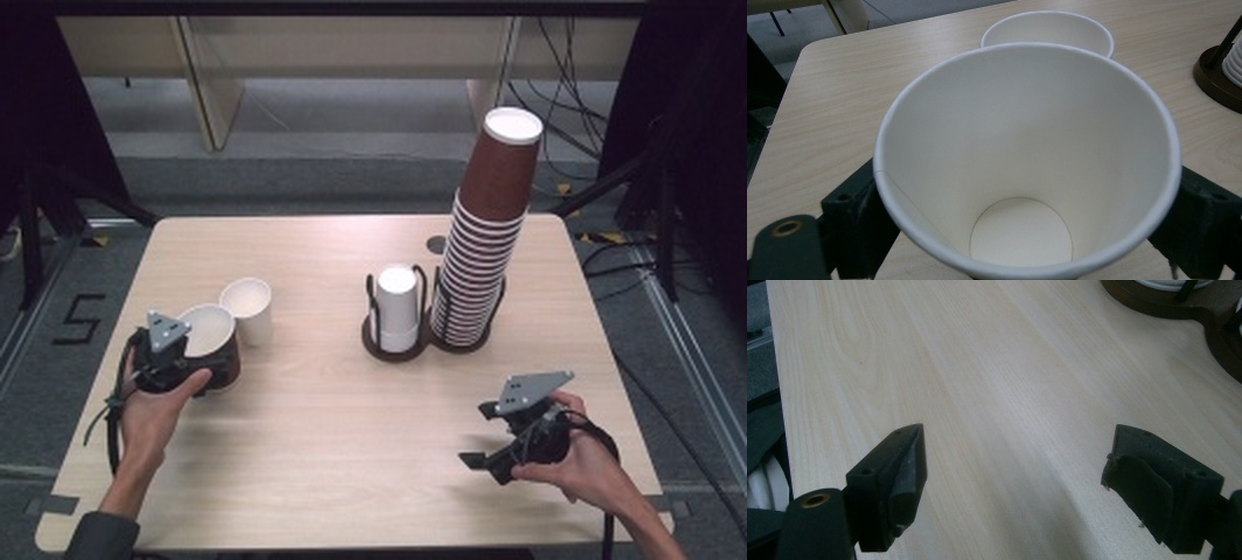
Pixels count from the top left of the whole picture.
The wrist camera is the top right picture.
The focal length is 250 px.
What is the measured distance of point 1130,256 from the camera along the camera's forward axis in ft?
0.504

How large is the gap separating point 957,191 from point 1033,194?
57 mm

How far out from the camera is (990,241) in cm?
14.4

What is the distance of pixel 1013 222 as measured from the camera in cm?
15.1

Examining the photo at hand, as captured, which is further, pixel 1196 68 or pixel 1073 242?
pixel 1196 68

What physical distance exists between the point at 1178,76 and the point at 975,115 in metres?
0.252

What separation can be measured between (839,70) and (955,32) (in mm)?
154

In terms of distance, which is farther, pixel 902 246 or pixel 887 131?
pixel 902 246

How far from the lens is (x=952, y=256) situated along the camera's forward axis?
0.050 meters

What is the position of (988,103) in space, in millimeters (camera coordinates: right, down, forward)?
(-2, -15, 106)

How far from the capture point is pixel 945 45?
32.5 centimetres

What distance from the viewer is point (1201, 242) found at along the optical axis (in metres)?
0.061

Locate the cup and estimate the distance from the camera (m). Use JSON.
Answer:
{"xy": [1027, 151], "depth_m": 0.129}

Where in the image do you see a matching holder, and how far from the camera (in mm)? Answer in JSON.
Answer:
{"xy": [1213, 75], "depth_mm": 235}

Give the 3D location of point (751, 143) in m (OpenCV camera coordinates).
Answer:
(-1.007, 0.015, 1.040)

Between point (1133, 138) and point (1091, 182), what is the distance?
3.0 centimetres

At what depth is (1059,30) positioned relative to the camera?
169 millimetres

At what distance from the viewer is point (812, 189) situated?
19.8cm

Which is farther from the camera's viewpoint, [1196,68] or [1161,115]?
[1196,68]
